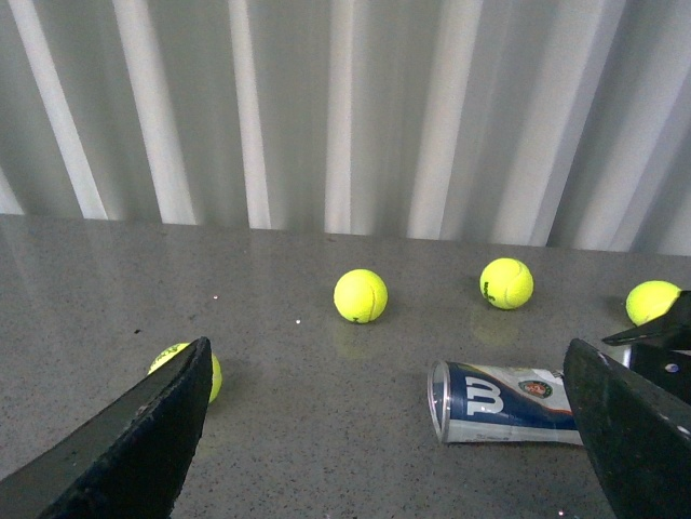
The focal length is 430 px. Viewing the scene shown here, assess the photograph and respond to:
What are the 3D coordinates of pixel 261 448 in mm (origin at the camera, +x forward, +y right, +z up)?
(389, -75, -165)

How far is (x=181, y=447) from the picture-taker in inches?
3.37

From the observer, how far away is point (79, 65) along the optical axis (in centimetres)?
64.2

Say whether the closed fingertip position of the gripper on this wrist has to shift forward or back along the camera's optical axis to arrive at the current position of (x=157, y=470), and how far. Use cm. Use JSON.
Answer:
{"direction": "back", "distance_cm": 2.5}

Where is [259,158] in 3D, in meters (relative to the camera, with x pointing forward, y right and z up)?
(0.682, -0.135, 0.170)

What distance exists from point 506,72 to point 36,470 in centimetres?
70.0

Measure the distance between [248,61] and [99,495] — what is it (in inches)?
25.14

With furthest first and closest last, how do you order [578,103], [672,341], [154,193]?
[154,193] → [578,103] → [672,341]

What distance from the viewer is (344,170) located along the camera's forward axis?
68.9 cm

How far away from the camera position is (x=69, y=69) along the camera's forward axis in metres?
0.64

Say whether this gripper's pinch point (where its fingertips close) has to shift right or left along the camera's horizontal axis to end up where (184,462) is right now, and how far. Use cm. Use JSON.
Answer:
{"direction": "left", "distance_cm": 4.1}

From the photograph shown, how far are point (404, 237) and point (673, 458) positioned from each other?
700mm

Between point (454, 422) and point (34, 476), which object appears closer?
point (34, 476)

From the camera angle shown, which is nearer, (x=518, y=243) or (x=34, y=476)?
(x=34, y=476)

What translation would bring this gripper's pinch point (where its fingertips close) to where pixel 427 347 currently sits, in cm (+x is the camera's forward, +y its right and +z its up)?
(41.6, 9.0, -7.6)

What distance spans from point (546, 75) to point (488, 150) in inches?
5.08

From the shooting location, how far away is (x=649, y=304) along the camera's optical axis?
54.8cm

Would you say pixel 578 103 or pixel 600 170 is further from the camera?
pixel 600 170

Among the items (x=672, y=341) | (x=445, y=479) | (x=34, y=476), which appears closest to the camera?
(x=34, y=476)

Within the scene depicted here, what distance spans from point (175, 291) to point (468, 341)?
15.48 inches

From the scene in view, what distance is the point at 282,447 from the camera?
391 mm

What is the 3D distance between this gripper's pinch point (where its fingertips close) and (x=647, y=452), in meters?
0.05

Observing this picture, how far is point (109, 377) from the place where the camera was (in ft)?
1.48

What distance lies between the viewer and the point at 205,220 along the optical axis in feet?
2.55

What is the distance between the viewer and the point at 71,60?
2.077 ft

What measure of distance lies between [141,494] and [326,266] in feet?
1.96

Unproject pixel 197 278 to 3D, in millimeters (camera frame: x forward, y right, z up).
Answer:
(622, -214, -18)
